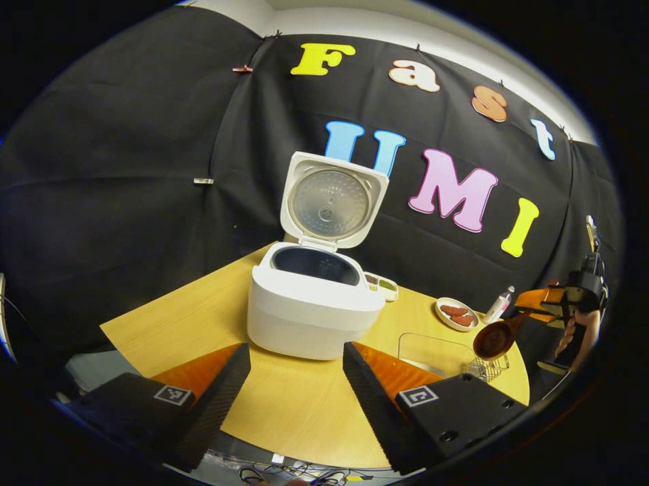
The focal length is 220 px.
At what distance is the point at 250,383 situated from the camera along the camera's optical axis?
0.931 feet

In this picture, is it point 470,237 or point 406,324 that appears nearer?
point 406,324

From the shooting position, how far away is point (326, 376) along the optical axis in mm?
342

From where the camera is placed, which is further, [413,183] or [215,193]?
[215,193]

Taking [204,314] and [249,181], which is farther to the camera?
[249,181]

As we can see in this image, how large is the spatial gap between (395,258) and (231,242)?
778 millimetres

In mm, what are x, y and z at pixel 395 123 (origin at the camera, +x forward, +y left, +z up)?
(734, -311, 558)

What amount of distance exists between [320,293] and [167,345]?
1.032 feet

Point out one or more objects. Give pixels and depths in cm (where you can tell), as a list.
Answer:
- spoon (495, 339)
- rice cooker (310, 304): 30.3 cm
- wire chopstick holder (488, 368)

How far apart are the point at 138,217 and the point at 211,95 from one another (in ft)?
2.280

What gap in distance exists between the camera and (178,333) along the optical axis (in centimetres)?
32.3

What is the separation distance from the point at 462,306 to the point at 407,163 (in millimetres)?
691

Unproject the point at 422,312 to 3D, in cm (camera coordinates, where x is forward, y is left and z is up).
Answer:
(66.6, -34.9, -27.0)

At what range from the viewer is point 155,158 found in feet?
1.894

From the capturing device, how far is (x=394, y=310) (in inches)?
25.25

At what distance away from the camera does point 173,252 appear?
0.827m

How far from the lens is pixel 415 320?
0.610m

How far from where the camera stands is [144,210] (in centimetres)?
61.6
